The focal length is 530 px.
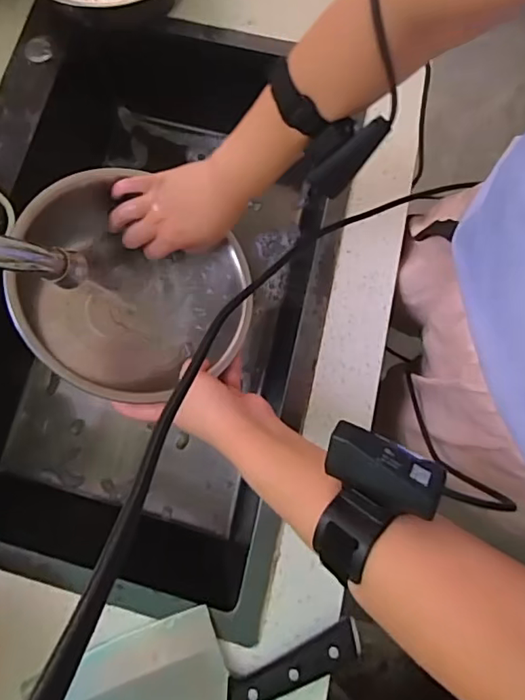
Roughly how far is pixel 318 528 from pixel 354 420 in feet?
0.667

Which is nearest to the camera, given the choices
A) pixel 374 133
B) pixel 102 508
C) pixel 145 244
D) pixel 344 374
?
pixel 374 133

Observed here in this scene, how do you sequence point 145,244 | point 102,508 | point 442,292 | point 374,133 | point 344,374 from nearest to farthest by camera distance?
point 374,133 < point 442,292 < point 145,244 < point 344,374 < point 102,508

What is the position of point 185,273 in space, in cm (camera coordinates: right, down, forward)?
(-8.5, -8.7, 57.2)

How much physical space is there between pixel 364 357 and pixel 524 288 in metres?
0.269

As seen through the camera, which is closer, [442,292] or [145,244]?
[442,292]

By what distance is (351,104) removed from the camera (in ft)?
1.233

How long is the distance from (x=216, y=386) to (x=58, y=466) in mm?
411

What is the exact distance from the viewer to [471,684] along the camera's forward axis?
32.2 centimetres

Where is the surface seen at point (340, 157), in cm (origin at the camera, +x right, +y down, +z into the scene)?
(6.0, -15.2, 39.8)

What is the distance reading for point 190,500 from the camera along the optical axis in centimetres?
76.8

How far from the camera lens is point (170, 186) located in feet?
1.588

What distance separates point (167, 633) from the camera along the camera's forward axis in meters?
0.544

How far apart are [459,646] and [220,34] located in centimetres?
63.7

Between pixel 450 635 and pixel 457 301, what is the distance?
224 millimetres

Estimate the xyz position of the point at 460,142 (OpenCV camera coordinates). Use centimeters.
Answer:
(51.9, -55.4, 136.9)

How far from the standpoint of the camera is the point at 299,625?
0.560 metres

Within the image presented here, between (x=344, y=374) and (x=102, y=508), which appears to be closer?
(x=344, y=374)

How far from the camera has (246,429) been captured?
41.4 cm

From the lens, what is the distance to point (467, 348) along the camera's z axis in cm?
42.3

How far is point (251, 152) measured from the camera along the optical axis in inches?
16.81

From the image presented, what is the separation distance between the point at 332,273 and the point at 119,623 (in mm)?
399

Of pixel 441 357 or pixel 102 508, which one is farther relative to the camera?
pixel 102 508
